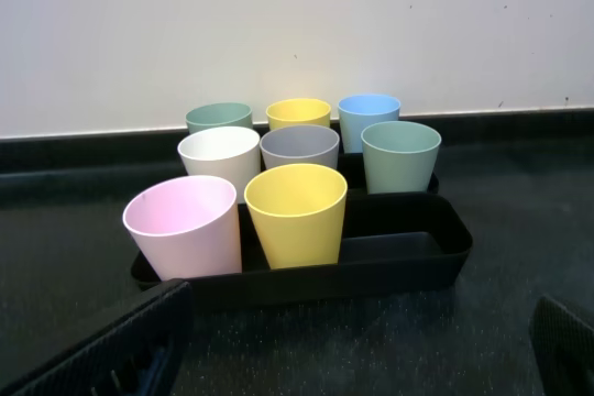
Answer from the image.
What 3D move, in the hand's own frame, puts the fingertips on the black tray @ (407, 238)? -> 4.6 cm to the right; 11.2 cm down; 22.1 cm forward
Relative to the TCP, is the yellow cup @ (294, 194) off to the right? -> No
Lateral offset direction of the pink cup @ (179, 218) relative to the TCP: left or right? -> left
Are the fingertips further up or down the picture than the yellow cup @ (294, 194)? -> Down
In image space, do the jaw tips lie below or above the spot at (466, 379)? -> Above
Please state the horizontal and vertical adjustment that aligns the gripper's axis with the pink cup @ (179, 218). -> 13.7 cm to the left; 6.1 cm down
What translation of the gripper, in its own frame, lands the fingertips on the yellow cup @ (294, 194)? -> 5.4 cm to the left; 5.3 cm down; 19.1 cm forward
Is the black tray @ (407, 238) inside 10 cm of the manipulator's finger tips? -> No
